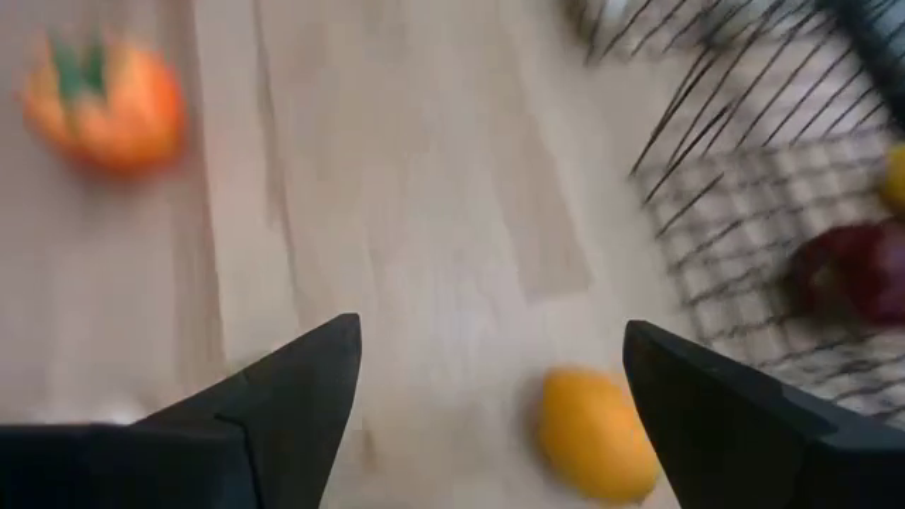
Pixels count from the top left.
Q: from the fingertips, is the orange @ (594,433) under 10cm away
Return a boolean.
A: False
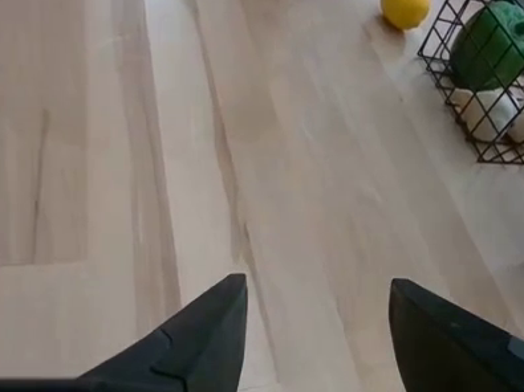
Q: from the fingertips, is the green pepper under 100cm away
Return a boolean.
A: True
